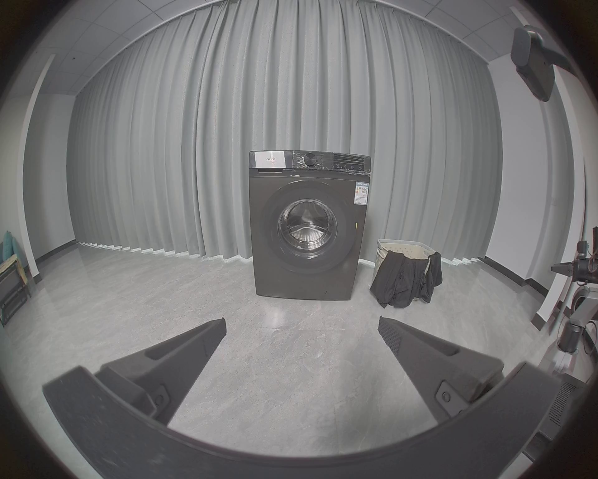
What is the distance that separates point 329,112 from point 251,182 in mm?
937

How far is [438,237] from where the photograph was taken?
1.41 metres

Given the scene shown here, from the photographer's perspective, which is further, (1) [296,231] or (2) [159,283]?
(2) [159,283]

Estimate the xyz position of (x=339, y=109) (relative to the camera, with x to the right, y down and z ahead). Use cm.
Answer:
(31.9, -100.7, 102.9)

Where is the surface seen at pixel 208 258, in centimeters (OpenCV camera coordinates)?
(-88.3, 19.0, 146.2)

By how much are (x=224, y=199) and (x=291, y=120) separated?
33.47 inches

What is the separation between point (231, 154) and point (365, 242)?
4.691 ft

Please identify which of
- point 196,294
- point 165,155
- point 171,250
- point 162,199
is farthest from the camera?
point 171,250

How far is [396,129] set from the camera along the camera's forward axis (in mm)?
1072

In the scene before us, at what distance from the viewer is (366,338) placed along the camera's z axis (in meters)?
0.70

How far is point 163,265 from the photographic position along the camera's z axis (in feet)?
4.09

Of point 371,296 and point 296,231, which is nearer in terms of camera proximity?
point 296,231

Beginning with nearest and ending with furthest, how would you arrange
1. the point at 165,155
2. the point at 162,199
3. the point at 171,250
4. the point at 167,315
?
the point at 167,315
the point at 165,155
the point at 162,199
the point at 171,250

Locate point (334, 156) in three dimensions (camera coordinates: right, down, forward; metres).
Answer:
(0.166, -0.386, 0.702)

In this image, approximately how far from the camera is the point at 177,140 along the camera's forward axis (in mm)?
1101

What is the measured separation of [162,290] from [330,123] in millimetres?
1799

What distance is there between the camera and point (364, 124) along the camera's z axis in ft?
3.53

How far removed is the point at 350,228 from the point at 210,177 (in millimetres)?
1220

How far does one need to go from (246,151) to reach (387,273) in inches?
53.14

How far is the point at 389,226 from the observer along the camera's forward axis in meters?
1.40

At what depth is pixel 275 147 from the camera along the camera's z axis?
1.20m

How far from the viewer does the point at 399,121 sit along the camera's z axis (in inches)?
42.41

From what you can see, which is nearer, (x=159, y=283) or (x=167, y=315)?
(x=167, y=315)
